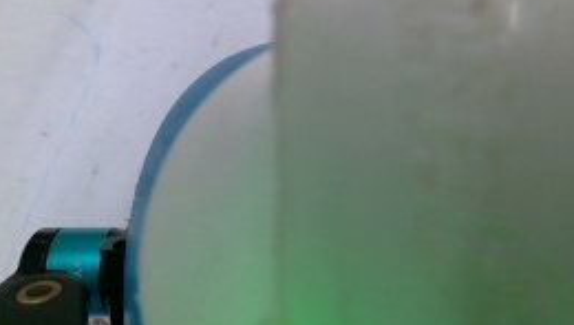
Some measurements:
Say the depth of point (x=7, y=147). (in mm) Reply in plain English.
275 millimetres.
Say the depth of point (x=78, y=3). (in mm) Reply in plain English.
305 millimetres.
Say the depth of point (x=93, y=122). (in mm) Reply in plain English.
280 millimetres.
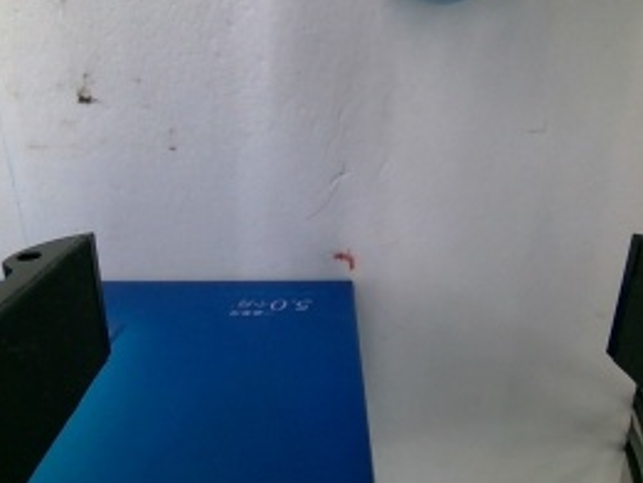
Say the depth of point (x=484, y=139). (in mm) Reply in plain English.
235 millimetres.
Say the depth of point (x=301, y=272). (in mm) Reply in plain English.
254 millimetres.
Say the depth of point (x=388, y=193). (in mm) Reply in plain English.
243 millimetres.
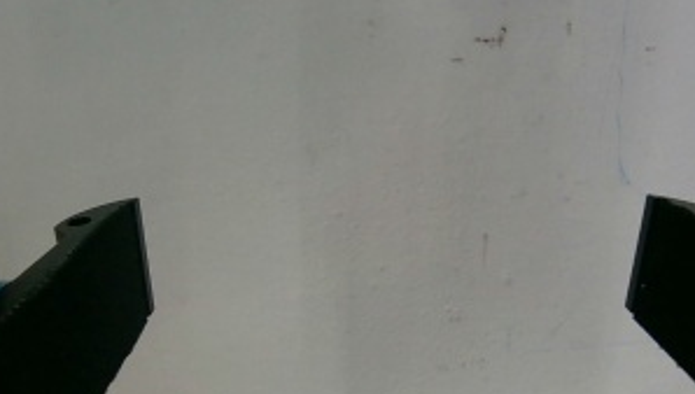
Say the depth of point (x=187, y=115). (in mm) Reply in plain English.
225 millimetres.
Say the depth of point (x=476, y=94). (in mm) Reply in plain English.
231 millimetres.
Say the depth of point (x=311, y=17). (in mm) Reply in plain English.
218 millimetres.
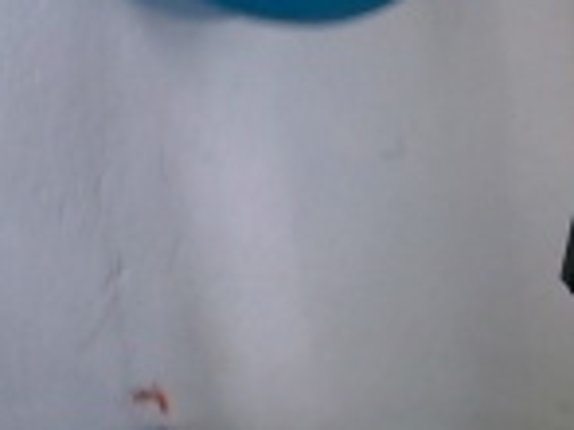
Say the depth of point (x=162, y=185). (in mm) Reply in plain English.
245 millimetres.
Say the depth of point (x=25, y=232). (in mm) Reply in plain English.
240 millimetres.
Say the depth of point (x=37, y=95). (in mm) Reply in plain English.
231 millimetres.
